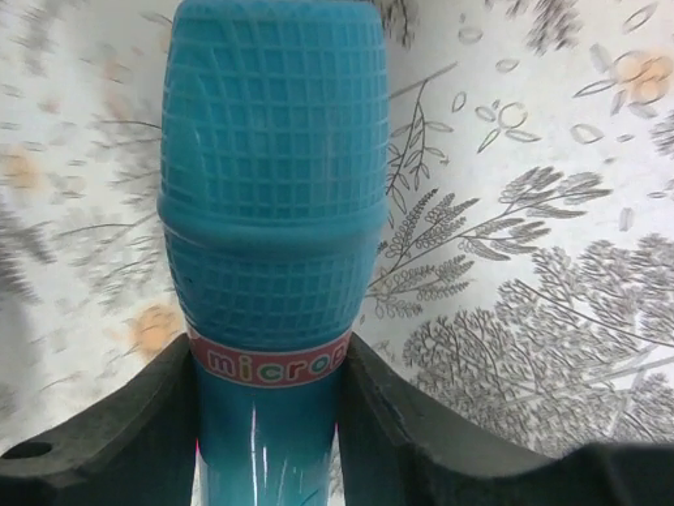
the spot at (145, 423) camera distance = 82 mm
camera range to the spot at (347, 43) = 93 mm
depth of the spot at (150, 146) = 200 mm
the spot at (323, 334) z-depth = 111 mm
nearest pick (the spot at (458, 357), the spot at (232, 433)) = the spot at (232, 433)
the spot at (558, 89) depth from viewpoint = 191 mm
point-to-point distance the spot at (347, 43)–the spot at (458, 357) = 144 mm
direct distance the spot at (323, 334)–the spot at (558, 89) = 127 mm
